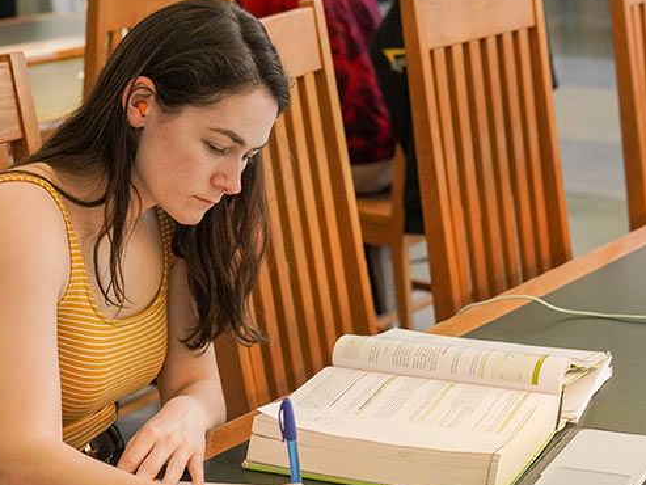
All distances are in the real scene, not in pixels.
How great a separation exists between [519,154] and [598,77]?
4284 millimetres

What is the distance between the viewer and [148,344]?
1.35 m

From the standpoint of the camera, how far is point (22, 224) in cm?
116

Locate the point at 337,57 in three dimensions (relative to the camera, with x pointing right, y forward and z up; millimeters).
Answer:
(32, 2852, 411)

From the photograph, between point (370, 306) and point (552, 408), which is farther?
point (370, 306)

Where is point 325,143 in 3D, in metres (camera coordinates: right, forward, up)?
(0.00, 1.69, 0.13)

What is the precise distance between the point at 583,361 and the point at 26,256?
0.56 m

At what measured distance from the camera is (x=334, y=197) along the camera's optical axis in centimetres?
170

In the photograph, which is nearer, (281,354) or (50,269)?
(50,269)

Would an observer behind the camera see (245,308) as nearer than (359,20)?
Yes

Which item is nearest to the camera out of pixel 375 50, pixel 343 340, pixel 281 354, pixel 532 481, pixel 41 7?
pixel 532 481

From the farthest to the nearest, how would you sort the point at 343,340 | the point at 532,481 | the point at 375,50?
the point at 375,50 > the point at 343,340 > the point at 532,481

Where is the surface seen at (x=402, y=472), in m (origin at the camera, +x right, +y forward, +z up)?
(0.07, 1.11, -0.20)

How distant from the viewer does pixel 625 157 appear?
2.19 metres

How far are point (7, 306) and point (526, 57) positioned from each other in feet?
3.60

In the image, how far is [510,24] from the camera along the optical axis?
1.95 m

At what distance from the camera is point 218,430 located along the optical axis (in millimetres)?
1278

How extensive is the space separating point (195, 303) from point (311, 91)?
0.38 metres

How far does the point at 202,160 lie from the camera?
4.02ft

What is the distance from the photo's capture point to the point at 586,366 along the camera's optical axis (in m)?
1.28

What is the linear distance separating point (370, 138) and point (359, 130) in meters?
0.03

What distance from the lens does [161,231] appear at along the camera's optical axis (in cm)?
138

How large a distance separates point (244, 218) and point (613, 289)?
0.52 meters
